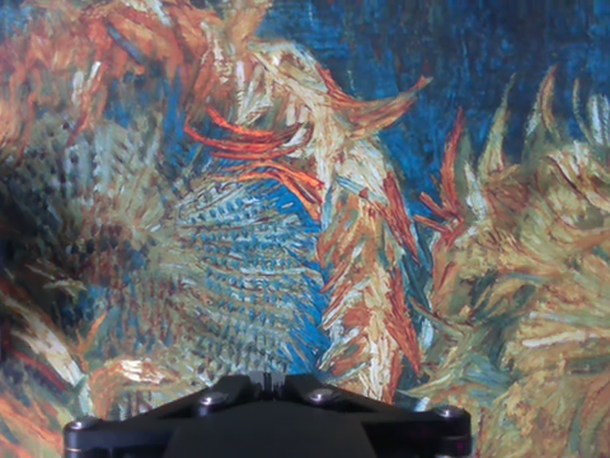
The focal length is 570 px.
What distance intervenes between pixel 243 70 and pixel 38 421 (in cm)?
30.2

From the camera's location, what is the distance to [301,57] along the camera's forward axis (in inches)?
17.01

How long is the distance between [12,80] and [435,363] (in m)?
0.379

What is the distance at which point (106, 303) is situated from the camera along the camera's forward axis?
42.2 cm

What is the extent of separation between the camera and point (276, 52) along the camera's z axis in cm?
43.1

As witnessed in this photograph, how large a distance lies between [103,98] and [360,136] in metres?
0.195

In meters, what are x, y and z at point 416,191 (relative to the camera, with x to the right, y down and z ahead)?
(0.083, -0.028, 0.434)

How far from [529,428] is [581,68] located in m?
0.271

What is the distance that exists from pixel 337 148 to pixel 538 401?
9.45 inches

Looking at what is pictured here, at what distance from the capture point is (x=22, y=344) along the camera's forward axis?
0.419 meters

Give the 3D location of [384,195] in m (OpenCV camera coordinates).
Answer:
(0.059, -0.025, 0.433)

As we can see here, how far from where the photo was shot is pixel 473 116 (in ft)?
1.435

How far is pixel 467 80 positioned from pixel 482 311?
0.173m

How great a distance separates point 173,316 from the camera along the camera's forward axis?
1.394 feet

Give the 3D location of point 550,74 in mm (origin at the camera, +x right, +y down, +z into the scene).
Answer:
(184, -116, 441)

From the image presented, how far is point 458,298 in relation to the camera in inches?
17.15

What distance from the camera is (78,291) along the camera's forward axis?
42.1cm

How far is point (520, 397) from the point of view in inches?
17.24
